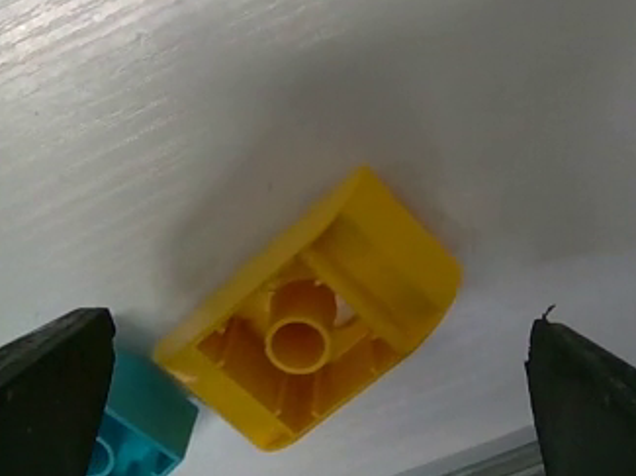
1. Which sits closer to the frame's right border: the lego near (353,288) or the small teal brick near (147,418)? Format: JSON
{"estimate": "the lego"}
2. Ranked by vertical place in the image, with rank 1 nearest the top edge, which of the lego near (353,288) or the small teal brick near (147,418) has the lower-numbered rank? Format: JSON
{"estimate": "the lego"}
3. For someone facing the lens head-on, which arm, left or right, would have to reach across their body to touch the small teal brick near (147,418)? Format: JSON
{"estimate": "left"}
